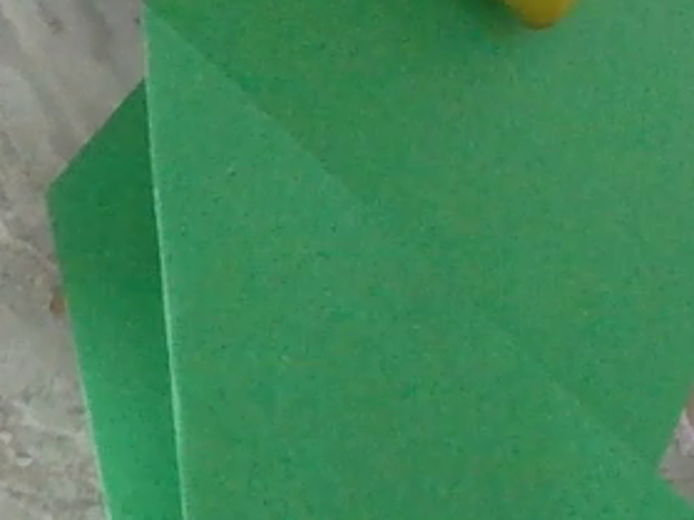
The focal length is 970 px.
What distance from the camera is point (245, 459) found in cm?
9.1

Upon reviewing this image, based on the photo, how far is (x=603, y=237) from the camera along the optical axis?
0.413 ft

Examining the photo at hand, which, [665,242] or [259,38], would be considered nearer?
[259,38]

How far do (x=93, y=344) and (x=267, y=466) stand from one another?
45 millimetres

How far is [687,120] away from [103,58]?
0.283 feet

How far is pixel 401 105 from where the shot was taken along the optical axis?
0.347 ft

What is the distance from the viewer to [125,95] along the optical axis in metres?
0.148

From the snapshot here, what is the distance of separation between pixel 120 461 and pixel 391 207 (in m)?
0.049

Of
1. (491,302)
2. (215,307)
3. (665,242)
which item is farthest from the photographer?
(665,242)

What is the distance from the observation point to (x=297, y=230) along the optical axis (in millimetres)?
96

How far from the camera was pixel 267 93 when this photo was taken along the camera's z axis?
96 mm

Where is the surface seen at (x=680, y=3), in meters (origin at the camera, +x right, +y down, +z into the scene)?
(0.047, -0.036, 0.142)

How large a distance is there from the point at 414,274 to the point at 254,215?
2.0 cm

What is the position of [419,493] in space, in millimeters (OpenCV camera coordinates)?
(7, 24, 100)

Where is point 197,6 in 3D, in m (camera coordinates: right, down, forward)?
(-0.014, -0.024, 0.092)

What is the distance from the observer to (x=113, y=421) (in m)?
0.123

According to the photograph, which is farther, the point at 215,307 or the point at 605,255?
the point at 605,255

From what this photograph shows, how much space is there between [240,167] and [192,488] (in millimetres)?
31

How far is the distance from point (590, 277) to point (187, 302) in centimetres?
5.7

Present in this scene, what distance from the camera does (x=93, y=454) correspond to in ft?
0.404

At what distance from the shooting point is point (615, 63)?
13.0cm

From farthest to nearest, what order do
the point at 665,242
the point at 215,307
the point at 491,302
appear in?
the point at 665,242 → the point at 491,302 → the point at 215,307

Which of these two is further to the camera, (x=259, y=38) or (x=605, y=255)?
(x=605, y=255)
